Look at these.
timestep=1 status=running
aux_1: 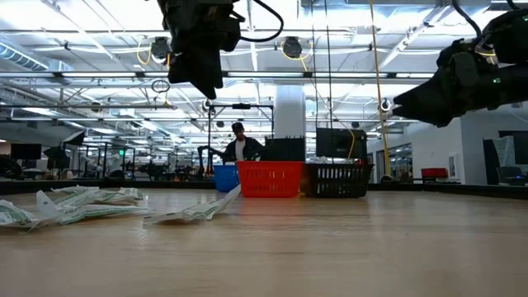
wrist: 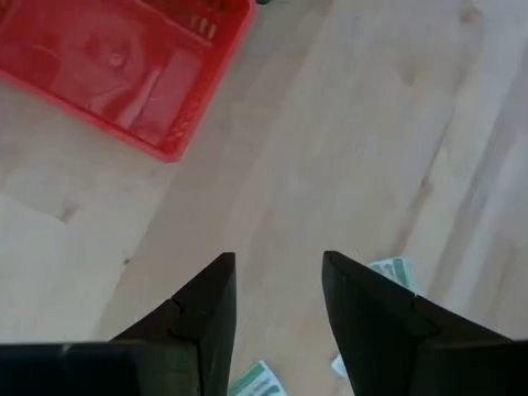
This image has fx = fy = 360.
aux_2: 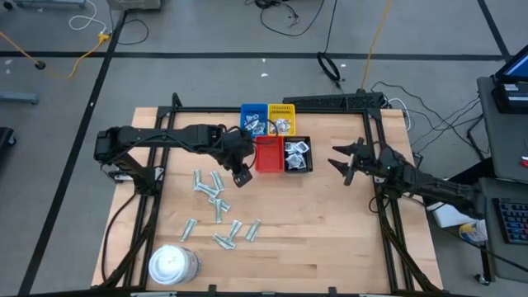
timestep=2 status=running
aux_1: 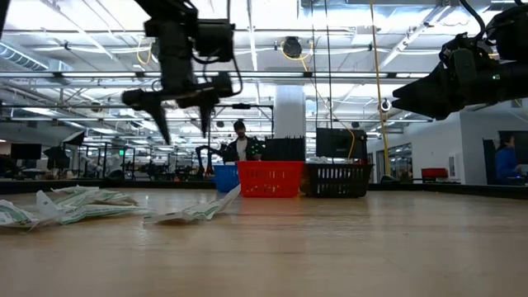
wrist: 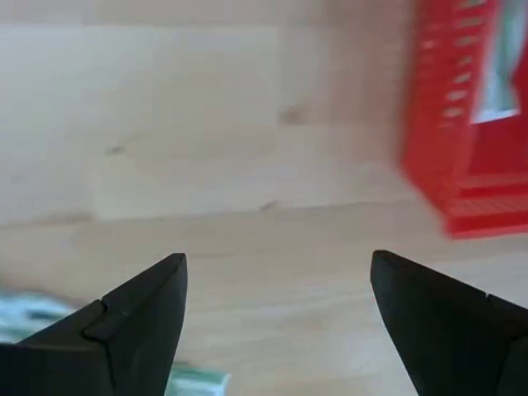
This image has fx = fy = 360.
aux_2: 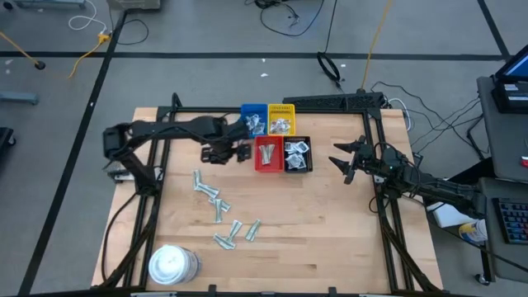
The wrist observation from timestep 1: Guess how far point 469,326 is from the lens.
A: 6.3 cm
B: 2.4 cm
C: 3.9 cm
A
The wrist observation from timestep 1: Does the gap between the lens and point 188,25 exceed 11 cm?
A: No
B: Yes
B
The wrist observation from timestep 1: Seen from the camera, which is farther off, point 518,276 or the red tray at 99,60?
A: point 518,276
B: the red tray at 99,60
A
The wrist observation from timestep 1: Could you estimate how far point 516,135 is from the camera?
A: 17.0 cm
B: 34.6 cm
B
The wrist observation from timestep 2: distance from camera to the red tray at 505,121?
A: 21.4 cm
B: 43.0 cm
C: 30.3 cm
A
